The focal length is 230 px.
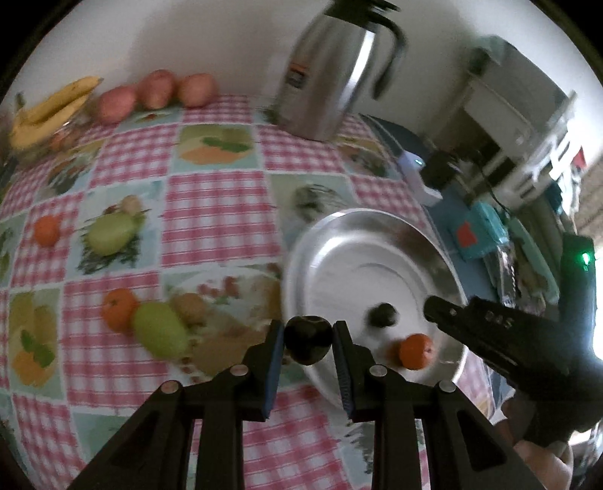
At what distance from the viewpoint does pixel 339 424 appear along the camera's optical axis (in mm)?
170

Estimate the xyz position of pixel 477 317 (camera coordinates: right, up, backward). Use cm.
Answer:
(9.5, -2.9, -10.0)

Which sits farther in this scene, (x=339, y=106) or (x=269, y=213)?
(x=339, y=106)

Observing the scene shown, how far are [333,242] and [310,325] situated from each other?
14.7 centimetres

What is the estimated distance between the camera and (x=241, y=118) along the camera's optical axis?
0.32 meters

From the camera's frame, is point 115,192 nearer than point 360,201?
Yes

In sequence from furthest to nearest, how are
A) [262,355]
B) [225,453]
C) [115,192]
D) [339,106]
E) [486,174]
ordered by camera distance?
1. [486,174]
2. [339,106]
3. [115,192]
4. [262,355]
5. [225,453]

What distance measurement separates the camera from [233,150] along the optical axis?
0.898 ft

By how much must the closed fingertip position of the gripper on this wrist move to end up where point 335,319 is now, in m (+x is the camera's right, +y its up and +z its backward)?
(0.029, -0.017, -0.086)

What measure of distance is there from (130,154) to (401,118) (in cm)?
62.1

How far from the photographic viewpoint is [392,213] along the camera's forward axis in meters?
0.26

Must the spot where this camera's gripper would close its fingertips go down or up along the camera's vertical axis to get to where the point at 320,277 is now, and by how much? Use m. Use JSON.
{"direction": "up", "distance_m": 0.022}

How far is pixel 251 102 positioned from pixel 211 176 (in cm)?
23.0

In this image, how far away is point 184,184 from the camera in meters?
0.23

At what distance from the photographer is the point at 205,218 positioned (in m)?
0.22

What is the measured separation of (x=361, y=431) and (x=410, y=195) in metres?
0.36

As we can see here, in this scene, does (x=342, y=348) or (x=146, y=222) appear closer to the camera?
(x=342, y=348)

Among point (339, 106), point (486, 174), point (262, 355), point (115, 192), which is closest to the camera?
point (262, 355)

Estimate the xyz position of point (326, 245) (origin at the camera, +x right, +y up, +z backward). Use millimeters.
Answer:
(22, 20, -241)

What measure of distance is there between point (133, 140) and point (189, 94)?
0.12 metres

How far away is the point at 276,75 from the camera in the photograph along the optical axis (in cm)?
34.5

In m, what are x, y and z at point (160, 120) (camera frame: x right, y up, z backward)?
(-0.234, 0.233, -0.264)

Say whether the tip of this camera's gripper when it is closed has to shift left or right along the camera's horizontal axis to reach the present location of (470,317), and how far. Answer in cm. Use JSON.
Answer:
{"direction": "right", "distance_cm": 9.4}

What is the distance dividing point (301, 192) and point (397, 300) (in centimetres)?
17.4

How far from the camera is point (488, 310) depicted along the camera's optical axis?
95 millimetres

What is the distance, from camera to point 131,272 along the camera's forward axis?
0.564ft

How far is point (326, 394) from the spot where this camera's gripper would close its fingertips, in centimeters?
6.7
